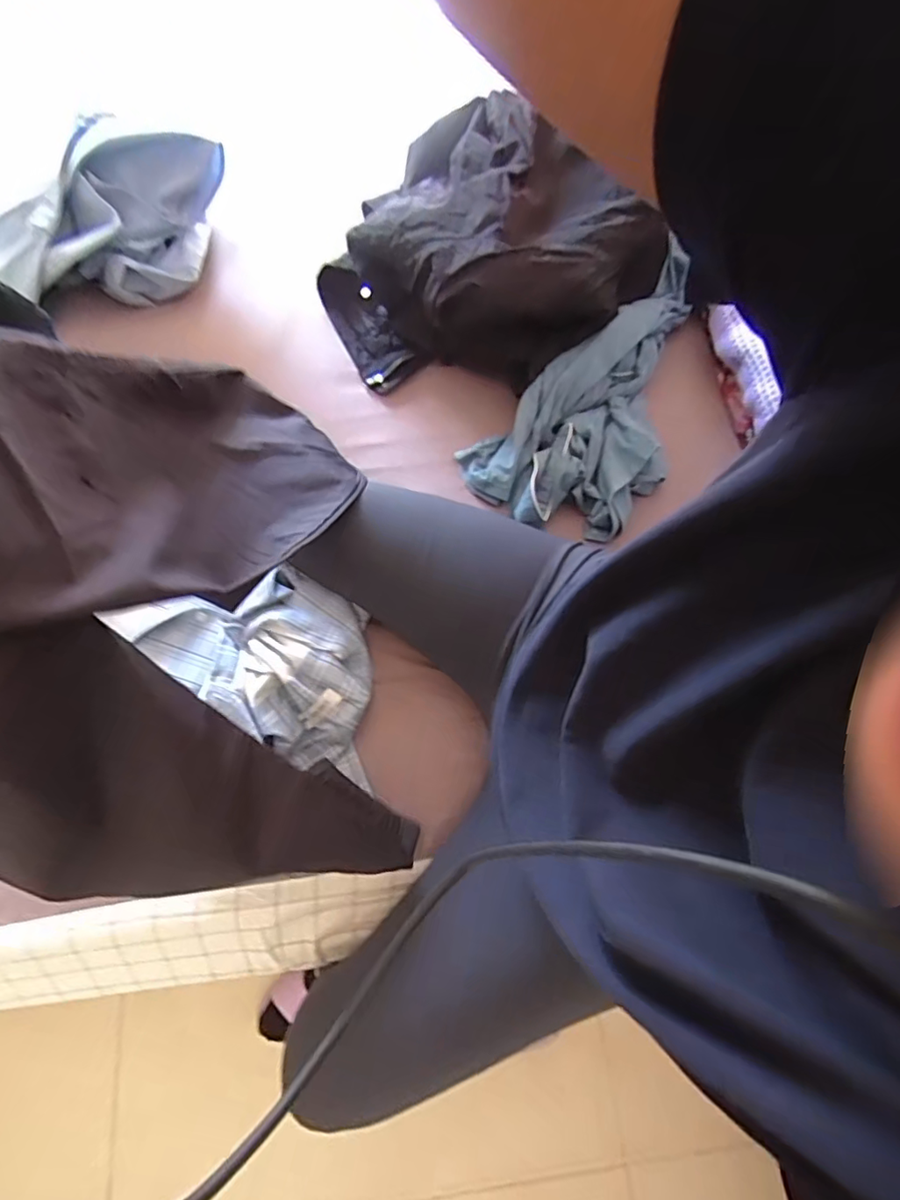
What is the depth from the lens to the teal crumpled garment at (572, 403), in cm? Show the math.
Opposite edges: (687, 257), (464, 484)
Physical span across the line of sight ≈ 41.3 cm
Span in the image = √((687 - 464)² + (484 - 257)²) = 318 px
Focal length ≈ 550 px
Distance = focal length · physical span / span in the image = 550 · 41.3 / 318 = 71.4 cm
